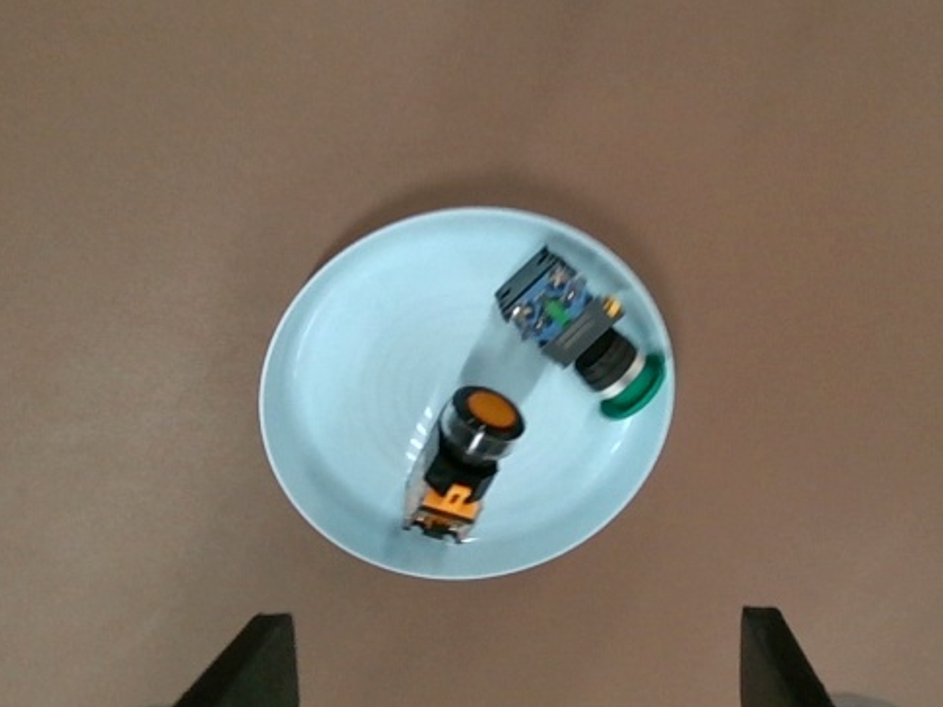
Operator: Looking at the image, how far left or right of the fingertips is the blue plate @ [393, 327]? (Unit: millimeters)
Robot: 69 millimeters left
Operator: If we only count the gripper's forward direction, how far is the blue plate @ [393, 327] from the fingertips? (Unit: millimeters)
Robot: 177 millimeters
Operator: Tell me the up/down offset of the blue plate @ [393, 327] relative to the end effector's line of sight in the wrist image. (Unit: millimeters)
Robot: 53 millimeters up
